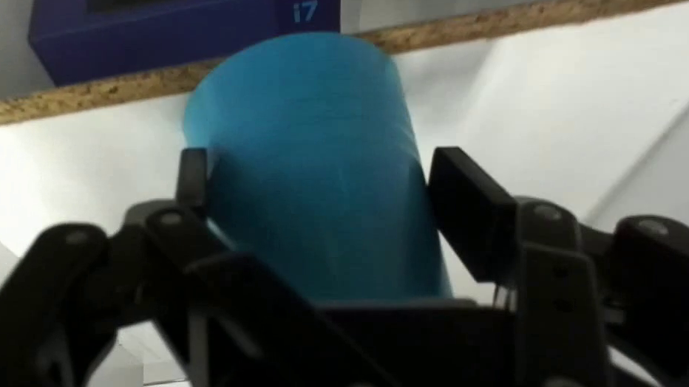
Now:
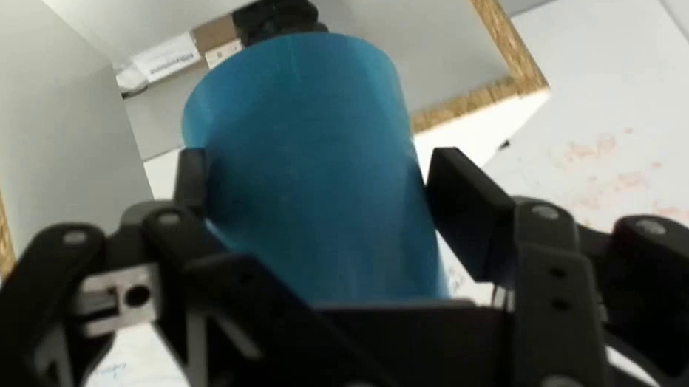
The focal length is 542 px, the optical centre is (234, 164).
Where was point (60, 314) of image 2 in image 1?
on the gripper
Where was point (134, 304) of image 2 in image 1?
on the gripper
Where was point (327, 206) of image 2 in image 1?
moved
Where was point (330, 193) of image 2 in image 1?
moved
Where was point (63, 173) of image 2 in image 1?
out of view
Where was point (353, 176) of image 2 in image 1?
moved
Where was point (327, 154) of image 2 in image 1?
moved
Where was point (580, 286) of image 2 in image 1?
on the gripper
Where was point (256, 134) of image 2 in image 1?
moved
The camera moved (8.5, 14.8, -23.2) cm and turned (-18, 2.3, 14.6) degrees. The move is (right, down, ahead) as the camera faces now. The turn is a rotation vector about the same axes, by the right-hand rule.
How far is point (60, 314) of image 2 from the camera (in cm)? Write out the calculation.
Match in image 1: it moves with the camera, so can't triangulate
Estimated depth ≈ 9.3 cm
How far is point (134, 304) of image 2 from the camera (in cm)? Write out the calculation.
Match in image 1: it moves with the camera, so can't triangulate
Estimated depth ≈ 11.4 cm
